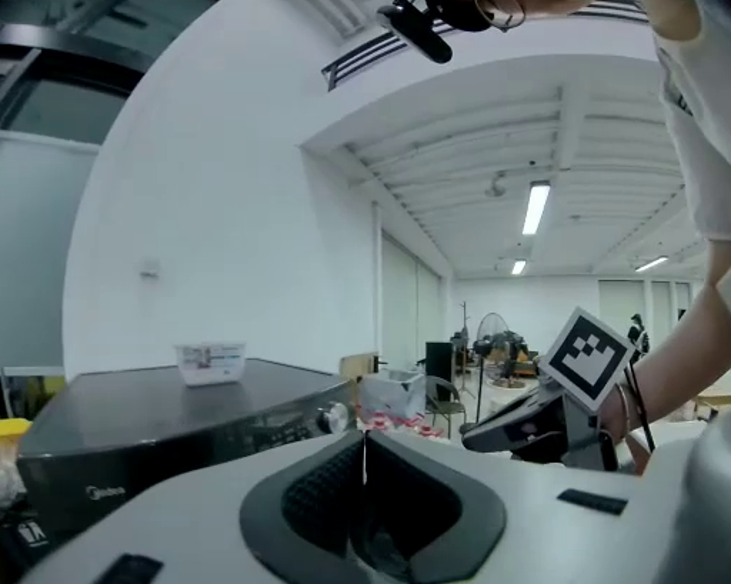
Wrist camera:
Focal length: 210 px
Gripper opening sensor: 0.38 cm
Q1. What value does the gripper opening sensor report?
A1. The gripper opening sensor reports 0.38 cm.

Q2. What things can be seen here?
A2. There is a dark appliance with a clear plastic tub on top, a standing fan, a chair, ceiling lights, a black-and-white square marker, a person's arm and dark gripper fingers.

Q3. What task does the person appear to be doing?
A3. Using a hand-held gripper near a microwave-like appliance

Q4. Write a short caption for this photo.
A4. A gripper's wide-angle view of a bright white room, with a dark appliance on the left and a person's arm on the right.

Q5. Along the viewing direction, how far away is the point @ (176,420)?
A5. 20 centimeters

